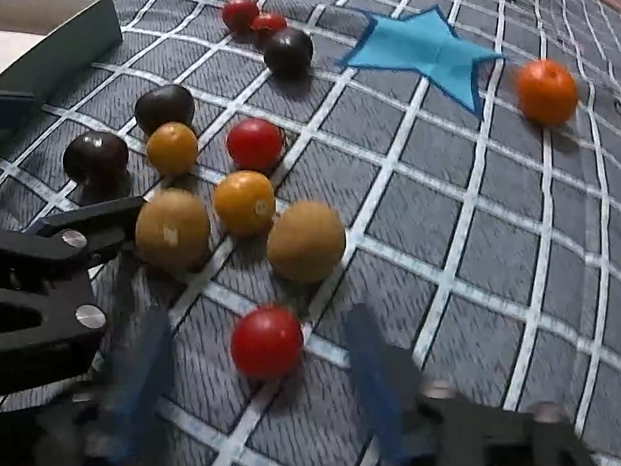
Input: If this photo were flipped upside down, would the tangerine seen at (546, 89) appear above the red tomato seen at (268, 334)?
Output: No
Input: If this picture were projected onto a screen, which side would the tangerine seen at (546, 89) be on for the audience in front: left or right?
Output: Right
Input: If the photo is cropped starting at the upper edge, would the tangerine seen at (546, 89) be removed before the red tomato seen at (268, 334)?
Output: Yes
